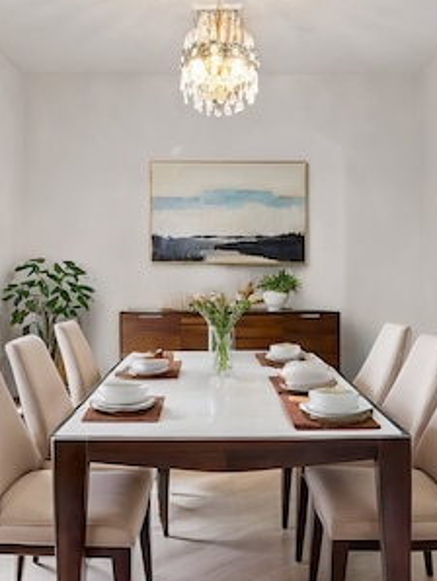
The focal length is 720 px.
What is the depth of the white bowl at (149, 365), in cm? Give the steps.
Opposite edges: (129, 366), (169, 367)
True span ≈ 15.9 cm
Apparent span = √((169 - 129)² + (367 - 366)²) = 40 px
Depth = focal length · true span / apparent span = 720 · 15.9 / 40 = 286.2 cm
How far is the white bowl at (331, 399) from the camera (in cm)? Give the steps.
Opposite edges: (307, 404), (360, 404)
True span ≈ 14.5 cm
Apparent span = 360 - 307 = 53 px
Depth = focal length · true span / apparent span = 720 · 14.5 / 53 = 197.0 cm
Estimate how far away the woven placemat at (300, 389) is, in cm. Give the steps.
Opposite edges: (270, 381), (337, 384)
True span ≈ 23.8 cm
Apparent span = √((337 - 270)² + (384 - 381)²) = 67 px
Depth = focal length · true span / apparent span = 720 · 23.8 / 67 = 255.8 cm
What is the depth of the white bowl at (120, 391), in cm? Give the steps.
Opposite edges: (98, 392), (148, 392)
True span ≈ 14.6 cm
Apparent span = 148 - 98 = 50 px
Depth = focal length · true span / apparent span = 720 · 14.6 / 50 = 210.2 cm
